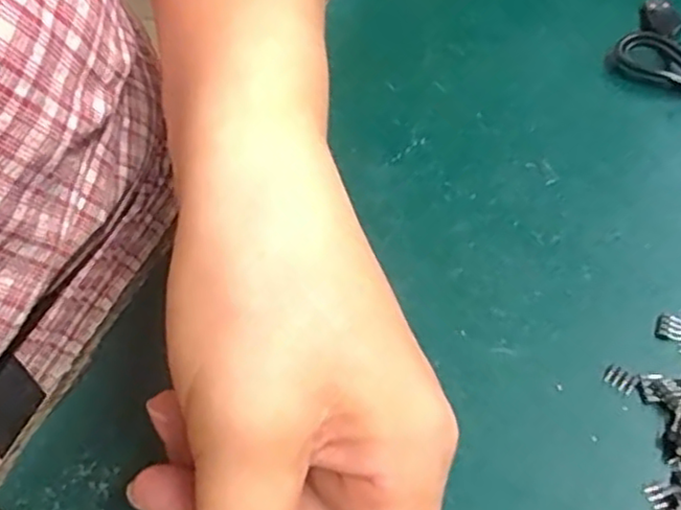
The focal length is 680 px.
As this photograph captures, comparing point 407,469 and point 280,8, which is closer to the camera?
point 407,469

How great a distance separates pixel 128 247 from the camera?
31.2 cm

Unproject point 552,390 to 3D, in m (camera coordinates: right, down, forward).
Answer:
(0.071, 0.045, 0.231)

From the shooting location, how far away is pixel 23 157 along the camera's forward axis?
0.207m

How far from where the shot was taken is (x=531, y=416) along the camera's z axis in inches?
8.91

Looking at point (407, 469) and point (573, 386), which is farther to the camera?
point (573, 386)

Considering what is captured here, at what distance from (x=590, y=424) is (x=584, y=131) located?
13.5cm

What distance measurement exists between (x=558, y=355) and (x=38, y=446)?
0.176 metres

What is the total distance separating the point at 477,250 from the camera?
263 mm

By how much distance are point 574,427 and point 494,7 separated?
225 mm

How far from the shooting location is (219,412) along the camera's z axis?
0.496 feet

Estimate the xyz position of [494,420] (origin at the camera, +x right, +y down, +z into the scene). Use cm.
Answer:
(5.0, 5.3, 22.5)

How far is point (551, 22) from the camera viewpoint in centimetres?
34.1

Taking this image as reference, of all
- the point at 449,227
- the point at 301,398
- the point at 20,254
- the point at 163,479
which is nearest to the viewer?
the point at 301,398

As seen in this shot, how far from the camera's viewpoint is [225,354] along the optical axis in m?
0.152

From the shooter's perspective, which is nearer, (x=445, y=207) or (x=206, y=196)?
(x=206, y=196)

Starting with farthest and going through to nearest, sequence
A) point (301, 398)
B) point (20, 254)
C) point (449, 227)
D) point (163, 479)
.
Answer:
point (449, 227)
point (20, 254)
point (163, 479)
point (301, 398)

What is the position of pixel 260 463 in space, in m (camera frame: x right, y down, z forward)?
(-0.017, 0.045, 0.152)

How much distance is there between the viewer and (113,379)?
240 millimetres

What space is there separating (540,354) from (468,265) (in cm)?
4.3

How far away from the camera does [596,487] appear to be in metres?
0.213

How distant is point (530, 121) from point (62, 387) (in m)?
0.221

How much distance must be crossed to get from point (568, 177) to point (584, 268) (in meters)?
0.046
